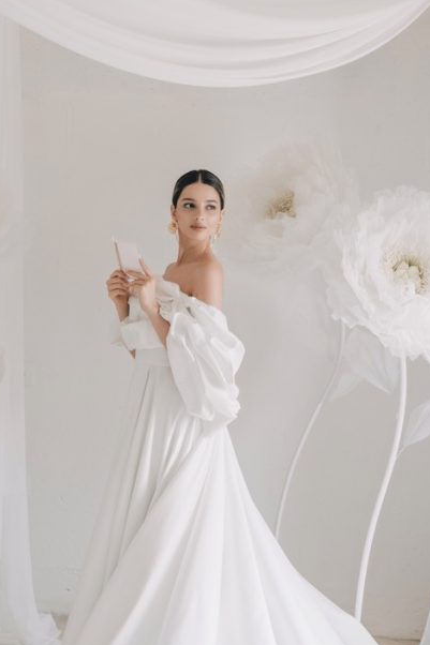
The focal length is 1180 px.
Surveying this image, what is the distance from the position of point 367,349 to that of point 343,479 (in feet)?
3.03

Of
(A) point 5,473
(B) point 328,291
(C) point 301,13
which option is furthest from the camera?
(A) point 5,473

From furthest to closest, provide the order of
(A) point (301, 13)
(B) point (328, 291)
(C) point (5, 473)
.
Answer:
(C) point (5, 473)
(B) point (328, 291)
(A) point (301, 13)

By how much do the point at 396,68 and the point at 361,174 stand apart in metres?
0.50

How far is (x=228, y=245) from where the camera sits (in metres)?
4.74

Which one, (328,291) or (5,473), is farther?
(5,473)

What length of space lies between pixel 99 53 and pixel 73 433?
9.20 feet

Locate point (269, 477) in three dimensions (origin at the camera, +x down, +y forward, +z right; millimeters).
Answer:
(711, 5430, 251)

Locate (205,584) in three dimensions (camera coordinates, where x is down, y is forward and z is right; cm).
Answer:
(79, 359, -3)

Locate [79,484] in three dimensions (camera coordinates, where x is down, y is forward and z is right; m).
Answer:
(0.77, 5.61, -0.64)

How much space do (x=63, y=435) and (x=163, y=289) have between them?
6.21ft

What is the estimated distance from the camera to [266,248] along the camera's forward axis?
460 cm

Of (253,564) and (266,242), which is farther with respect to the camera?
(266,242)

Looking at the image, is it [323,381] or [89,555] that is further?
[323,381]

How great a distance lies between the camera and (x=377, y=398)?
17.4 ft

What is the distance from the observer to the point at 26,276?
18.4ft

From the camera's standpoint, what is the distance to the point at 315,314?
5.15 meters

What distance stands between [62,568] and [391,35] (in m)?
3.03

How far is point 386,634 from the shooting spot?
533 centimetres

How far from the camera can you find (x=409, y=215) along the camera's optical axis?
4.00 metres

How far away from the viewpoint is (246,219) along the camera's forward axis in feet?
15.3

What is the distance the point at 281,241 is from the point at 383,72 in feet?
4.01

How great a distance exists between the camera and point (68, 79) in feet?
18.3
